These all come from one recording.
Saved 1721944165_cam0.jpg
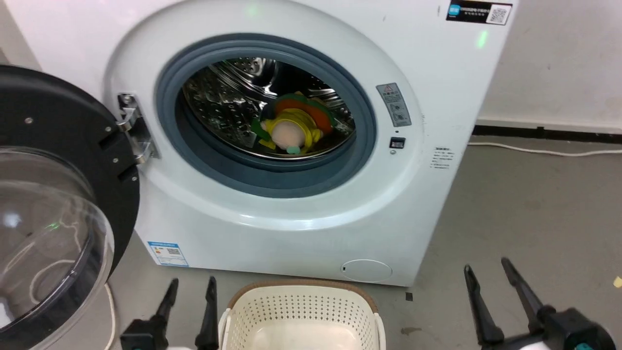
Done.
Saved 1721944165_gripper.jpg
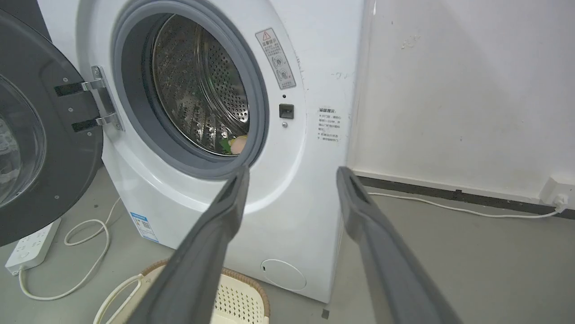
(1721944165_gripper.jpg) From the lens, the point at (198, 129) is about 24.2 inches away.
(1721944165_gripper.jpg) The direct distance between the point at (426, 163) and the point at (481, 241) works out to 11.7 inches.
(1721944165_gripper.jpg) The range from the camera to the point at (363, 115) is 31.4 inches.
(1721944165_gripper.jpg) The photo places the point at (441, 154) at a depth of 30.4 inches.
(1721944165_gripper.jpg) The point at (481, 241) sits 26.4 inches from the camera.
